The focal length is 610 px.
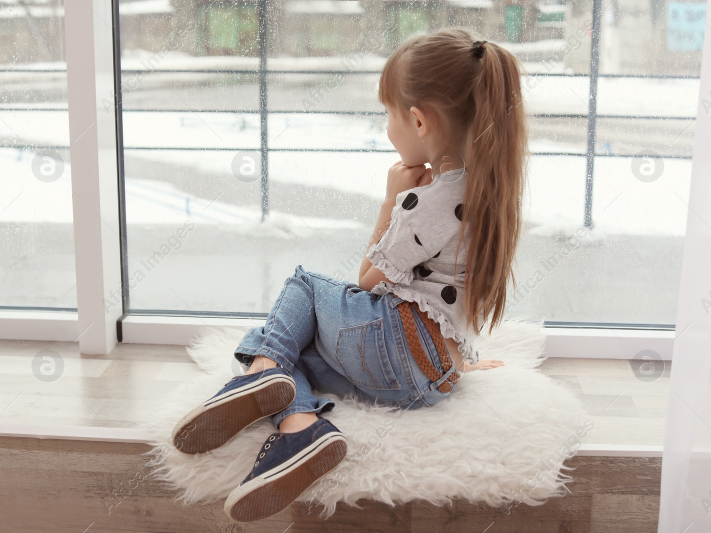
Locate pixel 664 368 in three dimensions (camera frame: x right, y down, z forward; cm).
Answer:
(77, 25, 153)

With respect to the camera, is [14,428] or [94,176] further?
[94,176]

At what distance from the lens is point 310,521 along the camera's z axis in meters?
1.05

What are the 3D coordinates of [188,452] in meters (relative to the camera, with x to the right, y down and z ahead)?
(-0.28, 0.31, 1.02)

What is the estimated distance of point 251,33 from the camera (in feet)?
4.99

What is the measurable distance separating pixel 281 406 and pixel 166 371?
22.3 inches

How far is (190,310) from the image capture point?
5.53 ft

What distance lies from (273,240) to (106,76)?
0.57m

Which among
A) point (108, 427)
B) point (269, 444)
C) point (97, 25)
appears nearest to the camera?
point (269, 444)

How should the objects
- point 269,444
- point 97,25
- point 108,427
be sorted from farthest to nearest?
point 97,25 → point 108,427 → point 269,444

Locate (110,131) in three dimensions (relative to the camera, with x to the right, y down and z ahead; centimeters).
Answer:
(-61, -34, 152)

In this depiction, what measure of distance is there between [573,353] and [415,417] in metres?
0.67

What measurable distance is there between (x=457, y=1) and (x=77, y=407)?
1.28 m

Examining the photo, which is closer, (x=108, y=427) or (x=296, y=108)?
(x=108, y=427)

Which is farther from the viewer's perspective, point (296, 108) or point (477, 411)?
point (296, 108)

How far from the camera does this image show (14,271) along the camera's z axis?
65.1 inches

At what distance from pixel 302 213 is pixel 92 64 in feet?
2.00

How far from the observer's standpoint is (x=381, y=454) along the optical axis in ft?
3.31

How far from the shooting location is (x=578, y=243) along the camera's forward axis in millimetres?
1595

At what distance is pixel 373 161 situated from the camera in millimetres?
1585

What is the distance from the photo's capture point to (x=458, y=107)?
40.3 inches

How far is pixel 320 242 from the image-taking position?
165 cm

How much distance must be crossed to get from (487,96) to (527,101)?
0.57 meters
